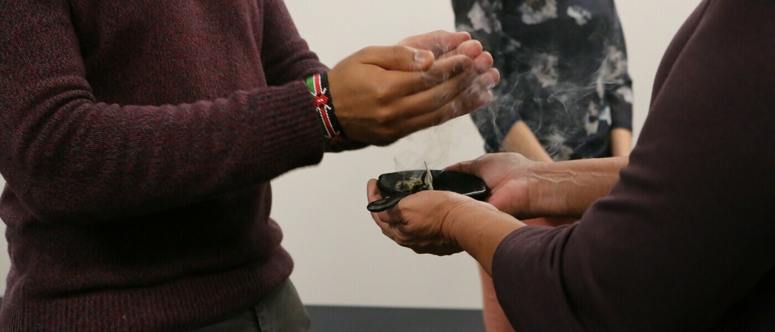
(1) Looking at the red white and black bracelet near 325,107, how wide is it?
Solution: Around 1.8 cm
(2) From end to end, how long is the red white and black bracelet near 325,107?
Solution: Around 6.8 cm
